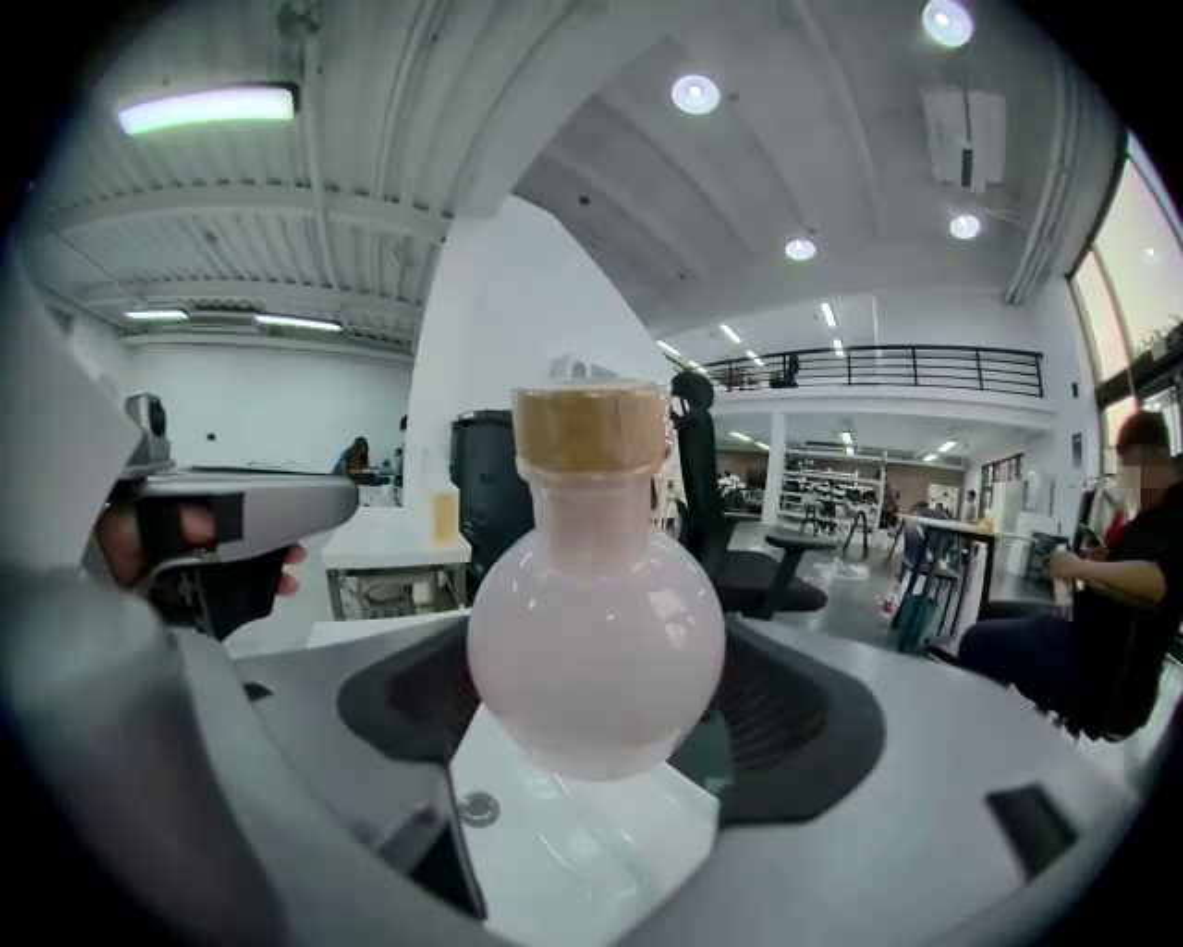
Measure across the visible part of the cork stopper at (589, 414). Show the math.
Actual span ≈ 1.7 cm
Edges: (588, 474), (590, 382)
Span in the image = sqrt((590 - 588)^2 + (474 - 382)^2) = 92 px
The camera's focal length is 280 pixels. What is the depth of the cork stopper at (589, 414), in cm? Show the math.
Depth = focal length * actual span / span in the image = 280 * 1.7 / 92 = 5.2 cm
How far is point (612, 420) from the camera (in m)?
0.050
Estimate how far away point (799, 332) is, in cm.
537.3
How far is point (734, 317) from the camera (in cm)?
534.4
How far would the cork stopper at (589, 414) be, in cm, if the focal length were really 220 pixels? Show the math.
Depth = focal length * actual span / span in the image = 220 * 1.7 / 92 = 4.1 cm
